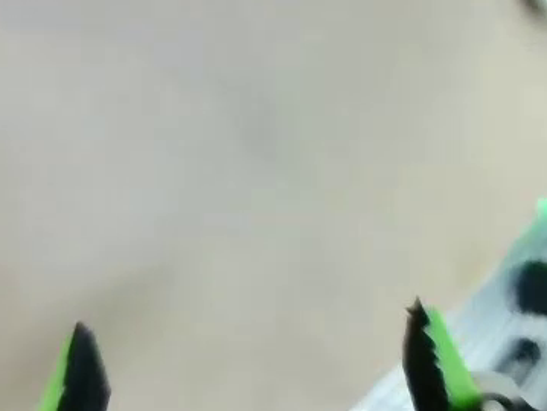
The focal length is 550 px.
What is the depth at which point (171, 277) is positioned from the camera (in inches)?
11.45

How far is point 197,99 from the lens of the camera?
289 mm

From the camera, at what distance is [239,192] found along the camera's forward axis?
0.309 meters

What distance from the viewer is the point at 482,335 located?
2.229 feet

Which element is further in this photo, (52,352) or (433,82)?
(433,82)

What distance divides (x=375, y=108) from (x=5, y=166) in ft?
0.768

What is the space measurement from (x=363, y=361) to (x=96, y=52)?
268 mm

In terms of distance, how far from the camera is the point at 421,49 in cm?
38.0

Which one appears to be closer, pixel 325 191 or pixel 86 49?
pixel 86 49

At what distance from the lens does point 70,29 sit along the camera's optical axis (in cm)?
24.8

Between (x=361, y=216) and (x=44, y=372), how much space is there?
218 mm

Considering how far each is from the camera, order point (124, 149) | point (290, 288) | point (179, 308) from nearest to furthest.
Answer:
1. point (124, 149)
2. point (179, 308)
3. point (290, 288)

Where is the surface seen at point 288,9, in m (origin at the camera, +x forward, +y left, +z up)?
(0.315, -0.010, 0.117)

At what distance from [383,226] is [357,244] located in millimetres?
25

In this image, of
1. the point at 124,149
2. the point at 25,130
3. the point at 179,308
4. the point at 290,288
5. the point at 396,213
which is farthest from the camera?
the point at 396,213

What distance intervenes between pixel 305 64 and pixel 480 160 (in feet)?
0.620

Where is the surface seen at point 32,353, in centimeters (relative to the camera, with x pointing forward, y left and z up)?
(25.2, 12.0, -7.6)

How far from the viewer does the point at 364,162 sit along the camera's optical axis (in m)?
0.358

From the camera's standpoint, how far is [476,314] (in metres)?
0.667

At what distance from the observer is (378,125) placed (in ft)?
1.187

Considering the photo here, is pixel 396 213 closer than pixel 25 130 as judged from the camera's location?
No

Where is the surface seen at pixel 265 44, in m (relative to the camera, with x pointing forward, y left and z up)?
(0.310, 0.004, 0.093)
